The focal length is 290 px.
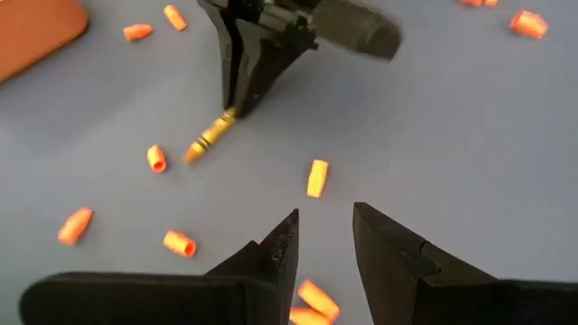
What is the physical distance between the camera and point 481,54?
0.233m

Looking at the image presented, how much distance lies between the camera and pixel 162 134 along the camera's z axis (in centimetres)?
23.8

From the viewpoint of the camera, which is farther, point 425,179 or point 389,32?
point 425,179

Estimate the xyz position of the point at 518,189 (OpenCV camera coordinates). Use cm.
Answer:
(14.8, 1.6, 18.9)

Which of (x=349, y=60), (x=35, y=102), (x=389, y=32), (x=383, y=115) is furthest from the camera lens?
(x=35, y=102)

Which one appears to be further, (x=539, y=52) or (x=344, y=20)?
(x=539, y=52)

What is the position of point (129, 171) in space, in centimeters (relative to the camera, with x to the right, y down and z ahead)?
(-12.7, 0.5, 22.8)

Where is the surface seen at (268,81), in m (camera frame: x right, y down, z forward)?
(-0.017, -0.062, 0.218)

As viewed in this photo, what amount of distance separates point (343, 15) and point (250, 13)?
8.3 cm

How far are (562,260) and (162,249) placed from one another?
0.251 metres

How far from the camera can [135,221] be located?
0.211 metres

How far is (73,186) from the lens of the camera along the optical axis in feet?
0.750

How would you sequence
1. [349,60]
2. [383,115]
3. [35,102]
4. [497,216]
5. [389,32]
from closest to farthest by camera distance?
[389,32] → [497,216] → [383,115] → [349,60] → [35,102]

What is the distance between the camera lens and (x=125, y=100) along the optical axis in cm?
25.6

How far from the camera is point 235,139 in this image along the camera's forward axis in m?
0.228

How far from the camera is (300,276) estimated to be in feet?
0.603

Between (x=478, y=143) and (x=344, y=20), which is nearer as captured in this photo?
(x=344, y=20)

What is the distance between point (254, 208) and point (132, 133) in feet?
0.413

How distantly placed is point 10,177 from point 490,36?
0.413 meters

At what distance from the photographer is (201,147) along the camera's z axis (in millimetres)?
225

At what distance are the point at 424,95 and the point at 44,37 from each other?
0.345 meters

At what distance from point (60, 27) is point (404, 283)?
359 mm

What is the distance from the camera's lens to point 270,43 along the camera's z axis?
19.3 centimetres
